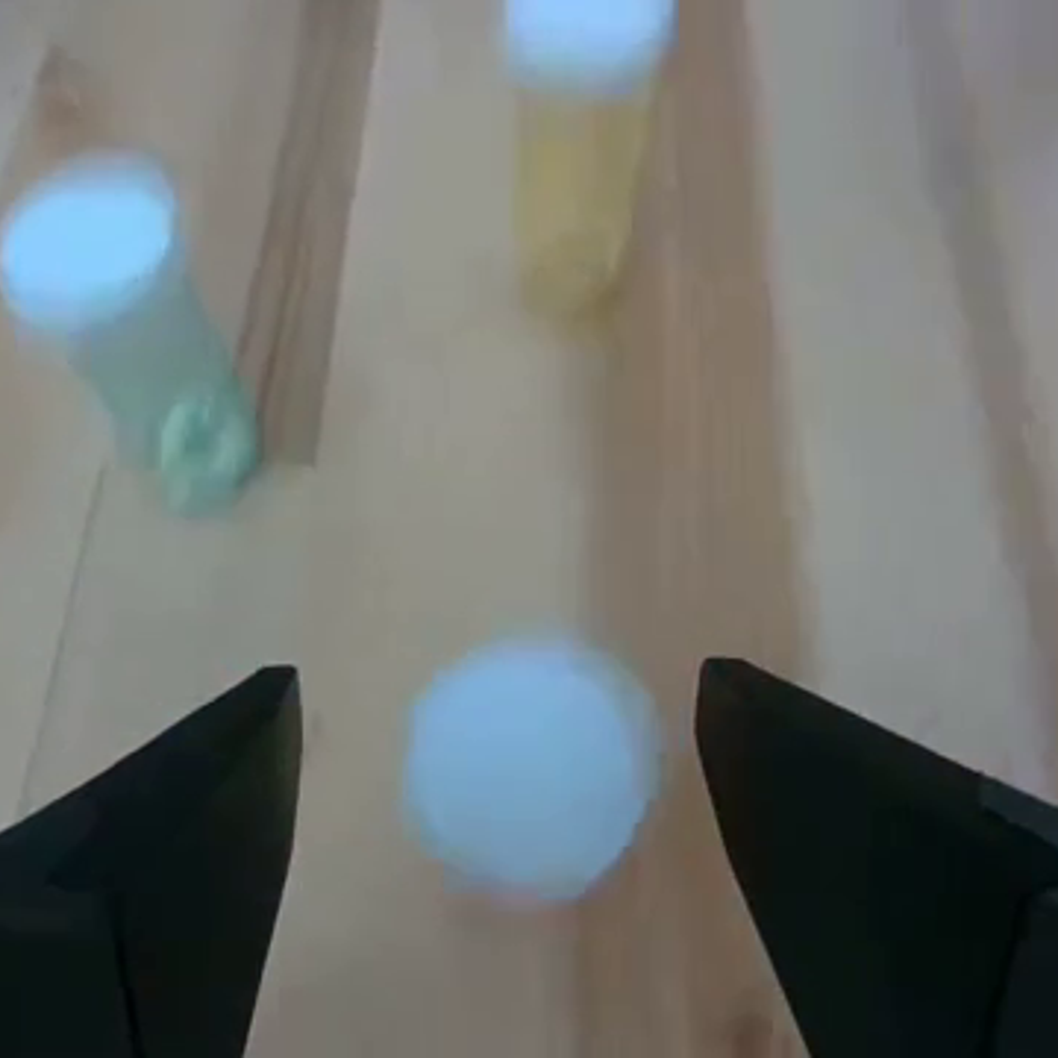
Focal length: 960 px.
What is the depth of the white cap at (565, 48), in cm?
15.1
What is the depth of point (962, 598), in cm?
16.5
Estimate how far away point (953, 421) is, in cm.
18.0
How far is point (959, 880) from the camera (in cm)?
6.2
